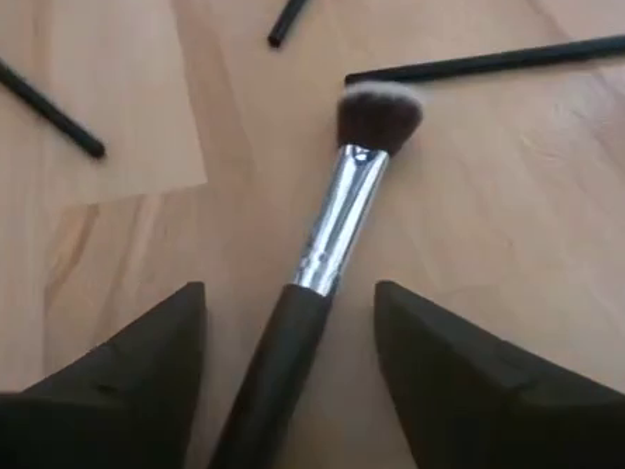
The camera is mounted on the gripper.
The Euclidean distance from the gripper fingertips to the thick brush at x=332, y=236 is 1.9 centimetres.
